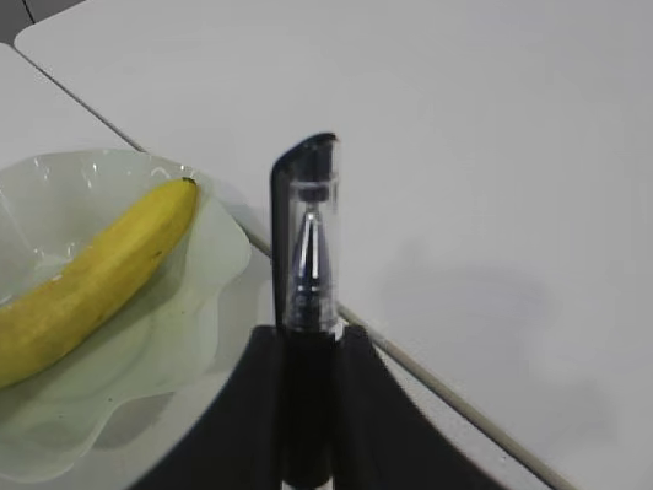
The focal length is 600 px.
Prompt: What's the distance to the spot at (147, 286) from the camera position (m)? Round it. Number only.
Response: 0.39

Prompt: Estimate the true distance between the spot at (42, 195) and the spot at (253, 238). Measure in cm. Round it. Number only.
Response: 14

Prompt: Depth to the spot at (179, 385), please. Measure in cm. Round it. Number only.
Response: 34

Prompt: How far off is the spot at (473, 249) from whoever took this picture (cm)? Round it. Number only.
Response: 39

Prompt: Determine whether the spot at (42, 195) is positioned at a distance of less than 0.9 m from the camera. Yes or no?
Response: Yes

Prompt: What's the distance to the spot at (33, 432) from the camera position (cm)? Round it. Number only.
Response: 33

